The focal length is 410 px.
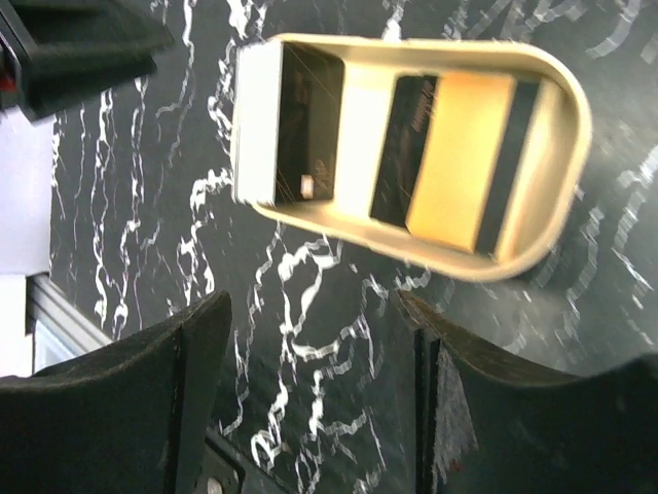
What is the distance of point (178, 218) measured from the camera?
1.184 feet

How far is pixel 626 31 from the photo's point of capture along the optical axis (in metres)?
0.178

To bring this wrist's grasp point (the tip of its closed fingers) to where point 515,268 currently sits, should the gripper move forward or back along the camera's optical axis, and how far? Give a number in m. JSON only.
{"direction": "forward", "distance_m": 0.034}

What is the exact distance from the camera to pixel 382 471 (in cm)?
28.4

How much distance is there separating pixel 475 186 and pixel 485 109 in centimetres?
3.8

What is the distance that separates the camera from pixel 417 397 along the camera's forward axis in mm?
104

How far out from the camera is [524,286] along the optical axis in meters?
0.216

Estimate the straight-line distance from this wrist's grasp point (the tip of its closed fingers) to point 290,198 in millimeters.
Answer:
98

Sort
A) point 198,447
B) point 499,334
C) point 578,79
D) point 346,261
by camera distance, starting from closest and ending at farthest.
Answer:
point 198,447, point 578,79, point 499,334, point 346,261

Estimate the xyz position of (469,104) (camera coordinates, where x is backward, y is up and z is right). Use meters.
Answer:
(-0.201, 0.073, 0.070)

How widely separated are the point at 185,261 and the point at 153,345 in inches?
11.49

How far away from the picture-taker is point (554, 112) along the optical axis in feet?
0.599

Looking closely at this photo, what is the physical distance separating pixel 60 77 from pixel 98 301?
0.311m

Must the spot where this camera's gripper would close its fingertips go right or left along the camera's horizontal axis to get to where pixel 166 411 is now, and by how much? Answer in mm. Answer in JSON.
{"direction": "left", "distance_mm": 27}

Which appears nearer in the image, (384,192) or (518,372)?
(518,372)

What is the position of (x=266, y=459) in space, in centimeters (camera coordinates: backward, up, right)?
(-34.9, -18.1, -5.5)

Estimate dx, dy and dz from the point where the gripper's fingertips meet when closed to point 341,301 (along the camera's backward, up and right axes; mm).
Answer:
(-131, -18, 16)

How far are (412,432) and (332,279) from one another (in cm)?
17.6

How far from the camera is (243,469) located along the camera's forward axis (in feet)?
1.208

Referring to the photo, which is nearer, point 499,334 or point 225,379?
point 499,334

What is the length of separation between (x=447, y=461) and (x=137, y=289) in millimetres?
399

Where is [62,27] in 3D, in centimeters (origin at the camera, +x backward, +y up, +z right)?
(-18.8, 10.5, -12.5)

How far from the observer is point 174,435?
9.2cm

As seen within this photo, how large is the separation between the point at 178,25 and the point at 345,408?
0.327m

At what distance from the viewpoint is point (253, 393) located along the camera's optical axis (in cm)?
34.4

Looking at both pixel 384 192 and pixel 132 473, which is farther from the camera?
pixel 384 192

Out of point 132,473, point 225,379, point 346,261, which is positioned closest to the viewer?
point 132,473
